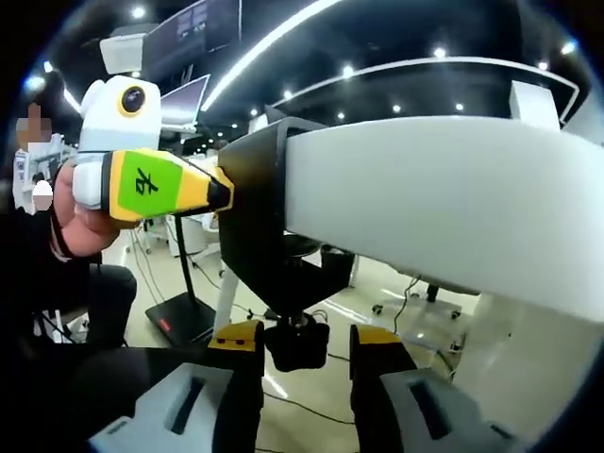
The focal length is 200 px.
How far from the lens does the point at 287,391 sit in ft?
1.86

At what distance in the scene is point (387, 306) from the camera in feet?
3.76

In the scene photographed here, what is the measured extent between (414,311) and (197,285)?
4.907ft

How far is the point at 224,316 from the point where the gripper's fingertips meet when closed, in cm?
73.6

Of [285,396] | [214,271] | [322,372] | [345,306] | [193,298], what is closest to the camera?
[285,396]

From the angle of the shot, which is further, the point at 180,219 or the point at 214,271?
the point at 214,271

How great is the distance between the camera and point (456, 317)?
926mm

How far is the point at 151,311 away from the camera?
75.4 cm

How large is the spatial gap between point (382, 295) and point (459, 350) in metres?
0.68

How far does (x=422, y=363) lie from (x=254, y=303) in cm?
100.7

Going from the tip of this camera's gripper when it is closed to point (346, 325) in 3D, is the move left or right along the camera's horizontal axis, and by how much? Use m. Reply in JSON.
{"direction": "right", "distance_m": 0.184}

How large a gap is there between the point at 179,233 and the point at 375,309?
3.728ft

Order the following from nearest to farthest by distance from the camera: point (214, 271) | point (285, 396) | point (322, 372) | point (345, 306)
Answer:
1. point (285, 396)
2. point (322, 372)
3. point (345, 306)
4. point (214, 271)

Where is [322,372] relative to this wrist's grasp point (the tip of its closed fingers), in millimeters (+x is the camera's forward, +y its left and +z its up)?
(542, -36, -547)

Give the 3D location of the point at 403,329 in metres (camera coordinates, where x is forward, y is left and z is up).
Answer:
(0.905, -0.506, -0.561)

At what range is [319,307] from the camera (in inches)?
45.29

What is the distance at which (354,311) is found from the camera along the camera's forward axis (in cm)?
110.7

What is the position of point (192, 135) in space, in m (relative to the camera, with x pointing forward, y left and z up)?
(0.597, 0.444, 0.347)

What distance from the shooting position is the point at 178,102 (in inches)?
21.25

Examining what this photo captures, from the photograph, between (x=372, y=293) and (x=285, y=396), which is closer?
(x=285, y=396)

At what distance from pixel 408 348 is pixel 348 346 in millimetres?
303

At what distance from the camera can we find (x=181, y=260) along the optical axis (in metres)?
0.79

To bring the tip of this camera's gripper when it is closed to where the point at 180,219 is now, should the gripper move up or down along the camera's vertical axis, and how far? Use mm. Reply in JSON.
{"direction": "up", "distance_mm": 92}

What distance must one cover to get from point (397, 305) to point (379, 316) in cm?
18.9

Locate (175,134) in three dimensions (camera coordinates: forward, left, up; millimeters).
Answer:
(523, 476, 326)

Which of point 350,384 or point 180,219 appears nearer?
point 350,384

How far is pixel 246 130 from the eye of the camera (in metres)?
5.50
